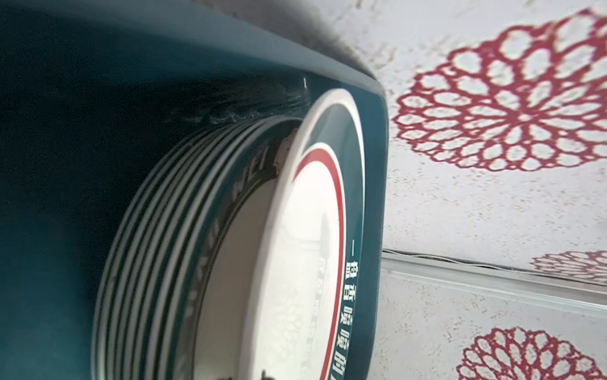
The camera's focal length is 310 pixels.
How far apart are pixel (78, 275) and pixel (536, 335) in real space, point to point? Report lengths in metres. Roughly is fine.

0.73

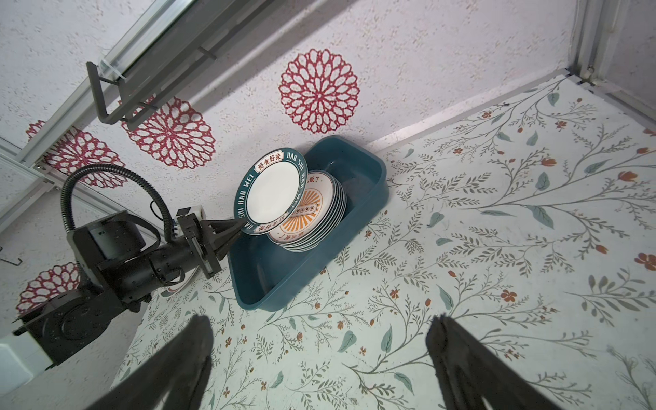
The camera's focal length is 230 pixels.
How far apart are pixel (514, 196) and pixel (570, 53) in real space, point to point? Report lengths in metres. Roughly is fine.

0.32

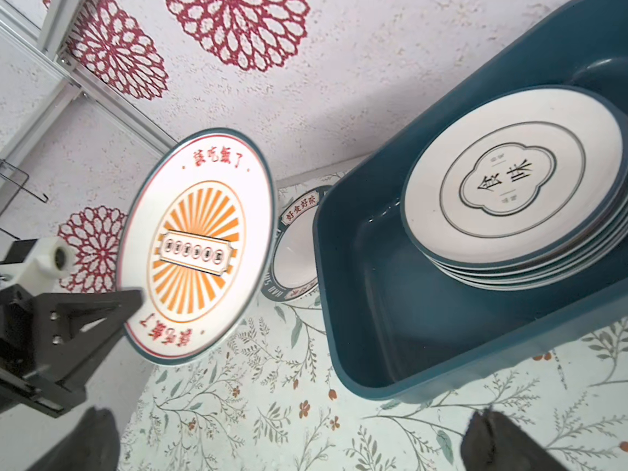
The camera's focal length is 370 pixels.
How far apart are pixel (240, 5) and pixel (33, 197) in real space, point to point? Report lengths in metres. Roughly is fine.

0.47

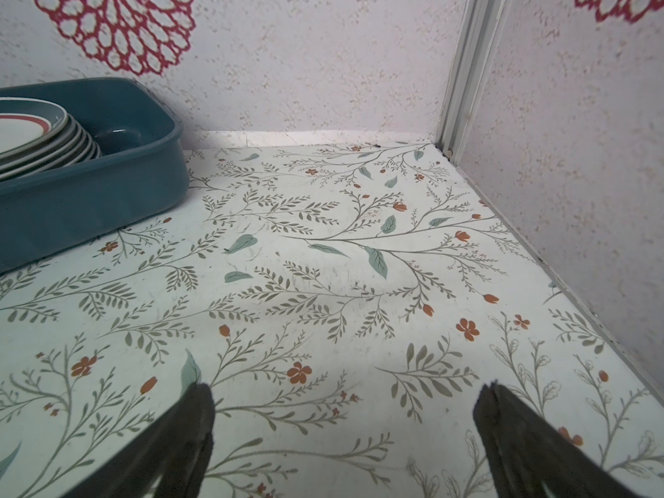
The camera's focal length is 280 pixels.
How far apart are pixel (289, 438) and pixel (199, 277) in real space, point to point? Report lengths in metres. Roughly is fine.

0.14

